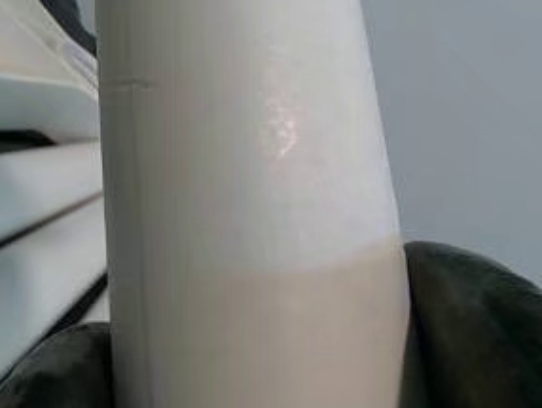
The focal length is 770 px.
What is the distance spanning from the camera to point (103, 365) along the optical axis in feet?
0.271

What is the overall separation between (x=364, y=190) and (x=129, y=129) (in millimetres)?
27

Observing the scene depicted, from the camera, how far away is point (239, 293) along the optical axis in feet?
0.257

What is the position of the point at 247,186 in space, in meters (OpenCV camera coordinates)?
(-0.003, -0.002, 0.082)

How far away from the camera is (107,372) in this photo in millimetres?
82

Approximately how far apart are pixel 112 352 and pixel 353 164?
34 mm

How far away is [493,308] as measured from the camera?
0.077m

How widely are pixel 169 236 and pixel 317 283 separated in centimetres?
1.6

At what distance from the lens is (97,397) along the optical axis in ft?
0.252

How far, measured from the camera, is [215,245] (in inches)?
3.16

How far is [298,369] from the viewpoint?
0.076m

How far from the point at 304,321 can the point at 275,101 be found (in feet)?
0.081

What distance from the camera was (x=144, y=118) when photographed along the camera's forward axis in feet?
0.284

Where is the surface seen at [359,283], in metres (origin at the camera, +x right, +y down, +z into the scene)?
(0.009, 0.008, 0.082)

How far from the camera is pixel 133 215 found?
8.5 cm

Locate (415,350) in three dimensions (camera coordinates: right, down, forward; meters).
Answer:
(0.015, 0.016, 0.084)

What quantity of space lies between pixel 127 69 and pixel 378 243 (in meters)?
0.035
